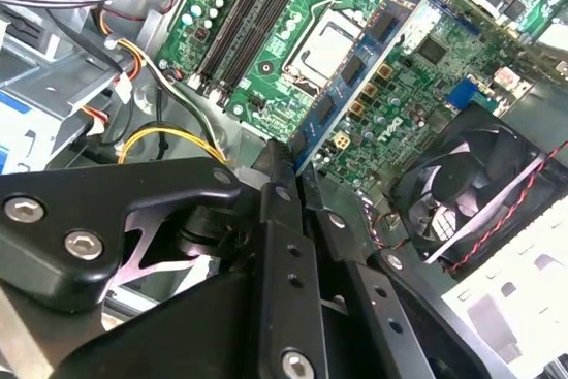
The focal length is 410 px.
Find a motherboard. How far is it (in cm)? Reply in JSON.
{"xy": [446, 16], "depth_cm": 31.1}
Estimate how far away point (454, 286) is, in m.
0.25
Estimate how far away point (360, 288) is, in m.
0.09
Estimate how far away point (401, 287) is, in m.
0.11
